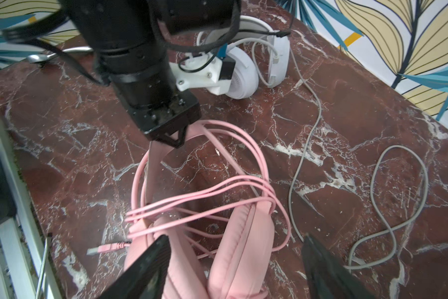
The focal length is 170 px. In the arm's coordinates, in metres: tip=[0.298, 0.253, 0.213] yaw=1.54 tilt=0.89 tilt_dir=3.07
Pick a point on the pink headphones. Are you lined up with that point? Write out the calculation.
Pink headphones: at (234, 280)
Where the gripper would land if lowered vertically: (228, 236)
Offset right in the image ≈ 0.006 m
Offset up in the image ≈ -0.033 m
Image right, in the arm's axes = (cos(yaw), sin(yaw)) = (cos(1.54), sin(1.54)) = (0.031, 1.000)
Image up, in the arm's axes = (-sin(yaw), cos(yaw)) = (-1.000, 0.031)
Move = offset right · image right + offset up · image up = 0.006 · (0.031, 1.000) + (-0.033) · (-1.000, 0.031) = (0.033, 0.005) m
New position = tip + move = (0.298, 0.253) + (0.033, 0.005) = (0.331, 0.258) m
Length of the move = √(0.033² + 0.005²) = 0.033 m
Lined up (within 0.02 m)? 0.033 ≥ 0.02, so no
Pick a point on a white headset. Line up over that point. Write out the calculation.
White headset: at (244, 81)
Where the gripper would land if lowered vertically: (228, 236)
Offset right in the image ≈ 0.028 m
Offset up in the image ≈ 0.230 m
Image right, in the arm's axes = (cos(yaw), sin(yaw)) = (cos(1.54), sin(1.54)) = (0.031, 1.000)
Image up, in the arm's axes = (-sin(yaw), cos(yaw)) = (-1.000, 0.031)
Move = offset right · image right + offset up · image up = 0.028 · (0.031, 1.000) + 0.230 · (-1.000, 0.031) = (-0.229, 0.035) m
New position = tip + move = (0.298, 0.253) + (-0.229, 0.035) = (0.069, 0.288) m
Length of the move = √((-0.229)² + 0.035²) = 0.232 m
Already lined up (within 0.02 m)? 0.232 ≥ 0.02, so no
